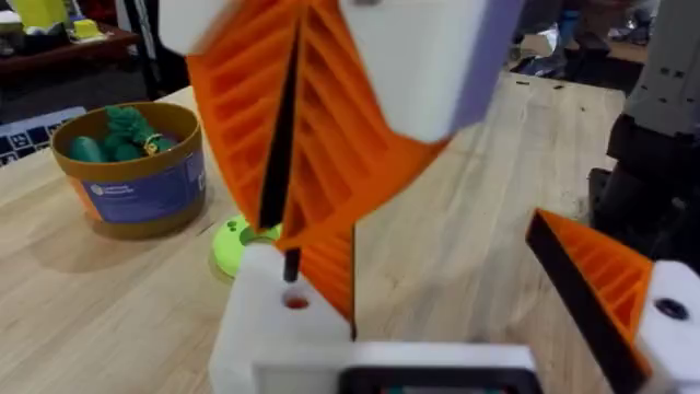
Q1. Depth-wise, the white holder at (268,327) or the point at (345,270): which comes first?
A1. The white holder at (268,327)

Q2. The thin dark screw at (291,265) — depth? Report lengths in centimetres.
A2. 11.5 centimetres

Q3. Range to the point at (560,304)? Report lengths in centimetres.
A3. 36.5 centimetres

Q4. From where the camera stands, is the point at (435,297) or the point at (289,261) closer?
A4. The point at (289,261)

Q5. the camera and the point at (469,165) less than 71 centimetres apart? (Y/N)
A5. Y

